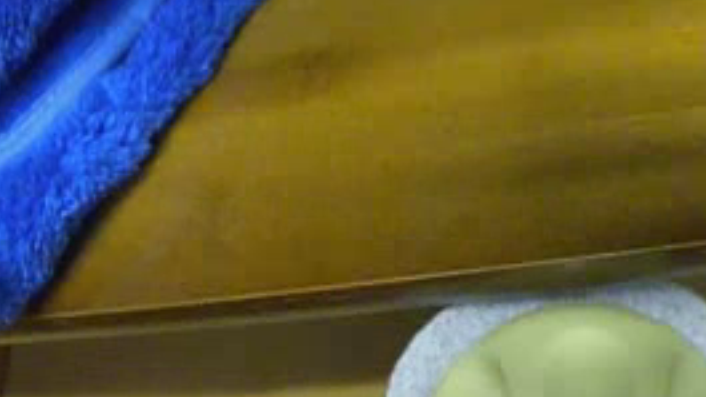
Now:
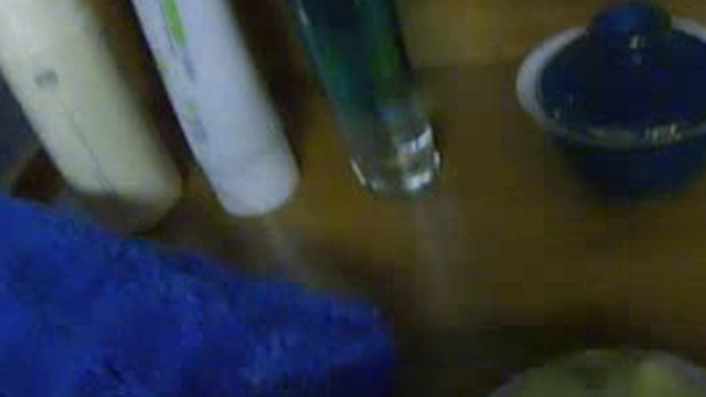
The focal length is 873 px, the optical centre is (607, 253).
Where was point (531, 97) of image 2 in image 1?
out of view
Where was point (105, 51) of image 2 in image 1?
out of view
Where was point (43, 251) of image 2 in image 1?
out of view
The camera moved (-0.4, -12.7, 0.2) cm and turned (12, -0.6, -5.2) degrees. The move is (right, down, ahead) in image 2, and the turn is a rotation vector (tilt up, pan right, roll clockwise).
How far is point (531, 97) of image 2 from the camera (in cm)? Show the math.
Match in image 1: out of view, so can't triangulate
Estimated depth ≈ 27.9 cm
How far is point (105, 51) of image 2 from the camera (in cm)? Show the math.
Match in image 1: out of view, so can't triangulate
Estimated depth ≈ 26.9 cm
